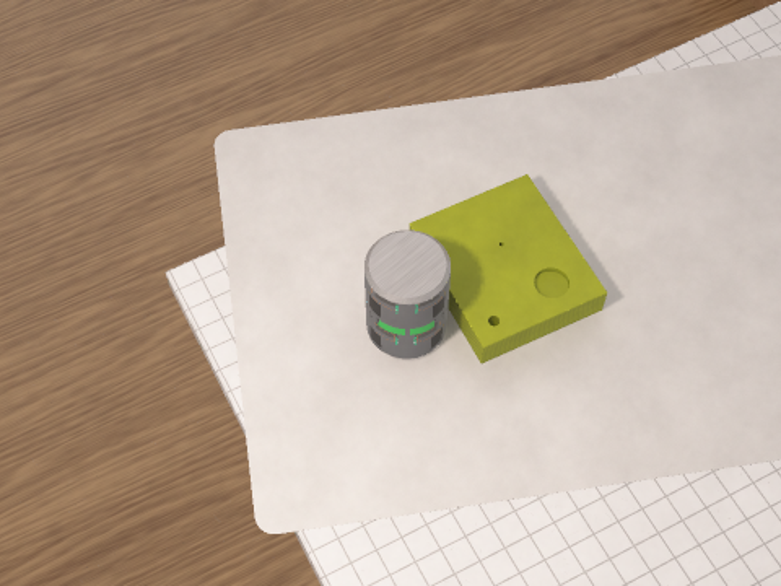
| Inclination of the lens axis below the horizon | 60° |
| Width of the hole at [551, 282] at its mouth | 32 millimeters |
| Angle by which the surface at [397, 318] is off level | 90° |
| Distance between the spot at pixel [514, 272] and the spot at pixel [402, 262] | 134 millimeters |
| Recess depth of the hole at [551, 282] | 6 millimeters |
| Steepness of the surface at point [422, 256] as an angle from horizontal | 0° |
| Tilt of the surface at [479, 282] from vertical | 90° |
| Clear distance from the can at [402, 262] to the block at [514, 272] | 6 millimeters |
